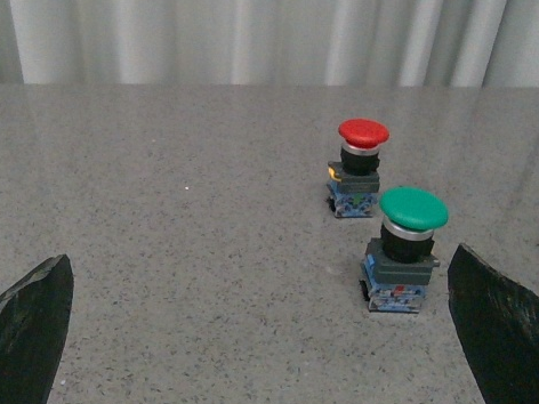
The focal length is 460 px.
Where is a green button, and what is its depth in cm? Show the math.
Location: (410, 208)
Edge pixels: (381, 208), (447, 208)
Size in the image = 447 − 381 = 66 px
Actual size ≈ 3.5 cm
Depth = focal length × actual size ÷ size in the image = 460 × 3.5 ÷ 66 = 24.4 cm
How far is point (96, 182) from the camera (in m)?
0.426
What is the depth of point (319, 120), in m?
0.564
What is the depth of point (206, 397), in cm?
23.5
